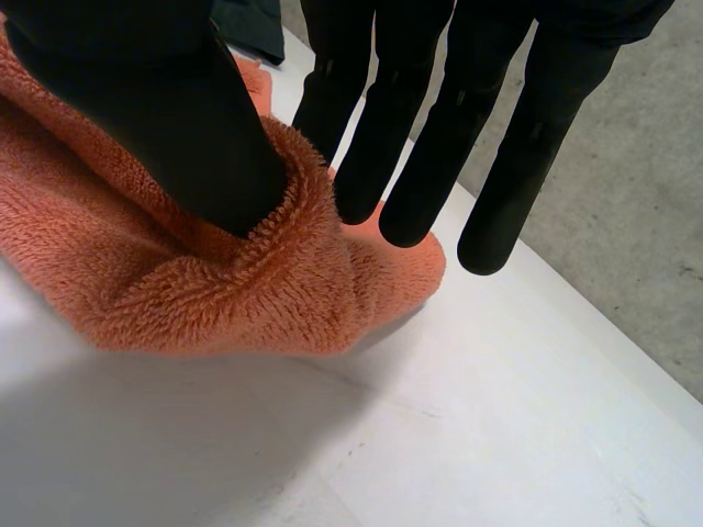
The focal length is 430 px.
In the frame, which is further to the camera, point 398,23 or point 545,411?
point 545,411

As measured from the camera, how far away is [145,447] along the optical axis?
12.5 centimetres

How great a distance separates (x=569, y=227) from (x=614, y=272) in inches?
3.16

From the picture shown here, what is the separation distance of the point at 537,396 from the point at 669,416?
9.20 inches

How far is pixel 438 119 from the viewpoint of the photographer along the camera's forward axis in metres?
0.13

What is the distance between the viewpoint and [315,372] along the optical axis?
17.9 cm

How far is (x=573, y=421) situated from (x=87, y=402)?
27.2 cm

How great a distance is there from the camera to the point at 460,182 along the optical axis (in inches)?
24.99

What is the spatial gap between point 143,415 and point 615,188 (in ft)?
1.94

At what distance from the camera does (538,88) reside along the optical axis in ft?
0.36

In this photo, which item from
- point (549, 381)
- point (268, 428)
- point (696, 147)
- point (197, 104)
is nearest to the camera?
point (197, 104)

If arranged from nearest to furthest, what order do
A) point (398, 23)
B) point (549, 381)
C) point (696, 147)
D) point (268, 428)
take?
point (398, 23) → point (268, 428) → point (549, 381) → point (696, 147)

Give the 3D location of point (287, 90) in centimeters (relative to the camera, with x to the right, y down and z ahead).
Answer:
(-5.9, -16.6, 42.4)

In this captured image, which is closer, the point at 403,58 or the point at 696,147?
the point at 403,58

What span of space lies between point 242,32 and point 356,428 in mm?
392

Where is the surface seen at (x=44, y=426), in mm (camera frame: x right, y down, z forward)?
(-81, 45, 115)

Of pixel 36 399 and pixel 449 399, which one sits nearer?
pixel 36 399

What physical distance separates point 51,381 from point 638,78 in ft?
2.08

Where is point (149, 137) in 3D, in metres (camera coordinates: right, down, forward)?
(-0.029, -0.018, 0.064)

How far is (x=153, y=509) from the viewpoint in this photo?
0.377 feet

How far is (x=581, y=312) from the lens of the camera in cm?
48.8

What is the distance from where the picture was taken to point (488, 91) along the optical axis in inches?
4.92

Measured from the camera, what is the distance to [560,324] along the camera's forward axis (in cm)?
40.3
